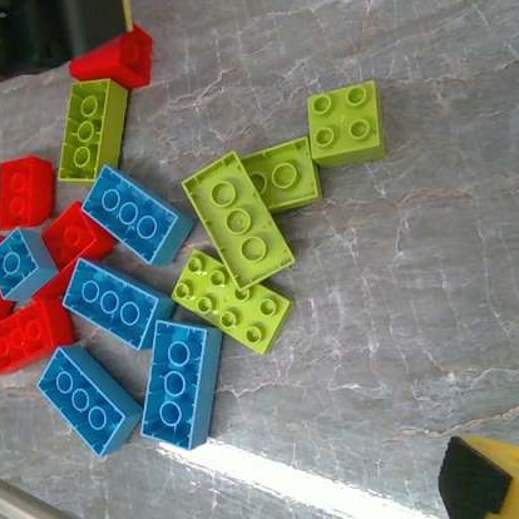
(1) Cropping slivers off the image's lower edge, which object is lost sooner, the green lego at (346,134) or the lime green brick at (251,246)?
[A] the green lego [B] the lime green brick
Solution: [B]
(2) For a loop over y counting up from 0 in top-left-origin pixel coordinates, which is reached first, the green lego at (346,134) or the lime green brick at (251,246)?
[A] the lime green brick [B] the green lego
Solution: [B]
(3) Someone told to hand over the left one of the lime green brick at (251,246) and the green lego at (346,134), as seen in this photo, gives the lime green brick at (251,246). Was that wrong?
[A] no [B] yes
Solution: [A]
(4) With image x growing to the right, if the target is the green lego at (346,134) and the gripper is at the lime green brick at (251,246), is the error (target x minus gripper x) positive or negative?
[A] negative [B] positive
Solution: [B]
